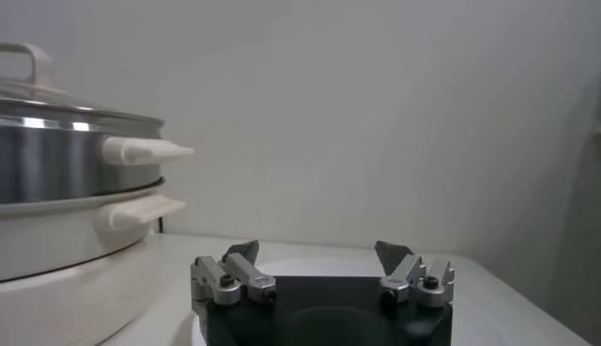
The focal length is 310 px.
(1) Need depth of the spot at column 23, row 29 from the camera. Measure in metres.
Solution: 0.620 metres from the camera.
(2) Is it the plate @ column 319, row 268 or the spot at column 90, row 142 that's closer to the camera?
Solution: The spot at column 90, row 142 is closer.
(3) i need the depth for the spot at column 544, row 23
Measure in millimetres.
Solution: The camera is 583 millimetres from the spot at column 544, row 23.
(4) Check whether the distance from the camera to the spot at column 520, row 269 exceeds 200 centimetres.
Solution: no
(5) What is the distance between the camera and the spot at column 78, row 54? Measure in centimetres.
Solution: It's about 61.8 centimetres away.
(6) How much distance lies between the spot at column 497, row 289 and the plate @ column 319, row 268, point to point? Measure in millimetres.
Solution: It comes to 291 millimetres.
